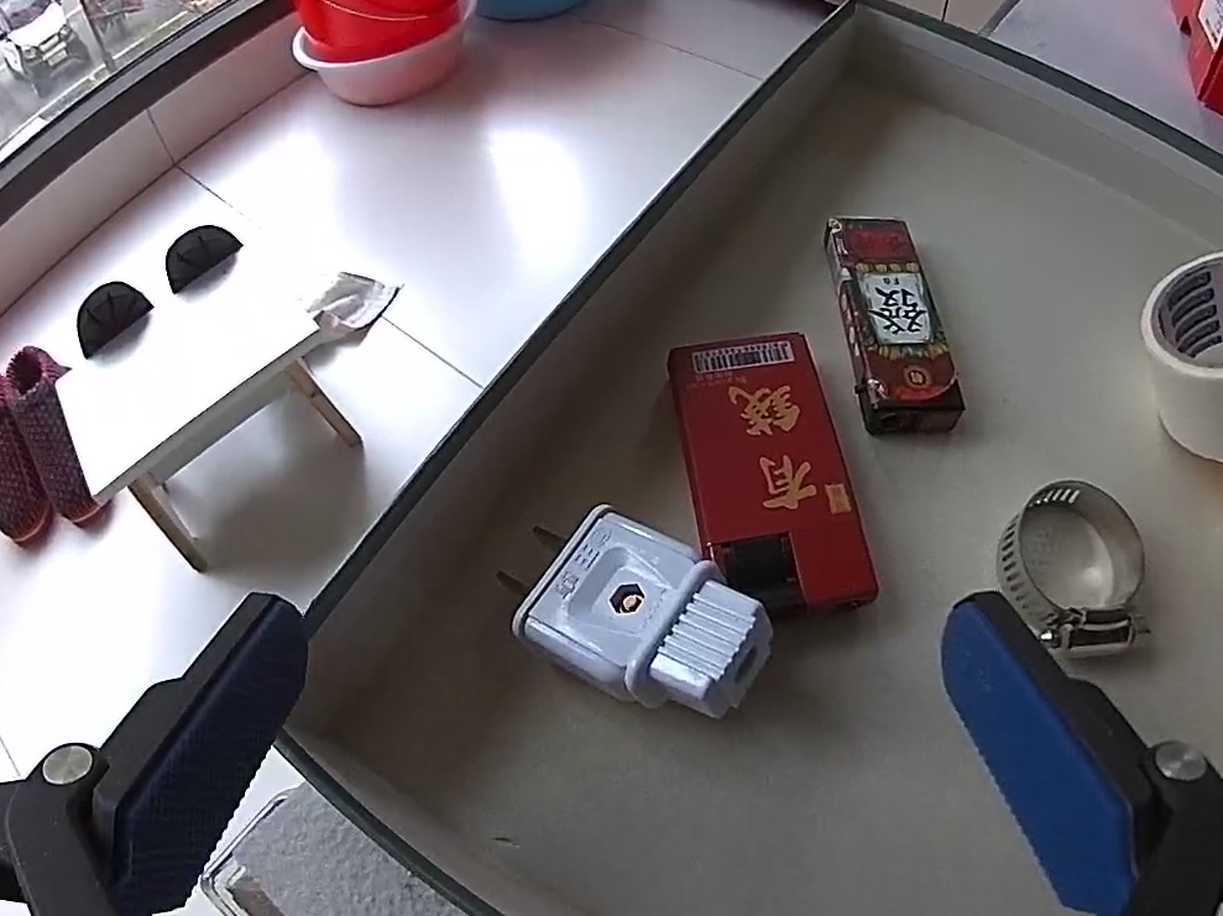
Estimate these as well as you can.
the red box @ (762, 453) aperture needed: 0.035 m.
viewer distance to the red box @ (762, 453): 0.161 m.
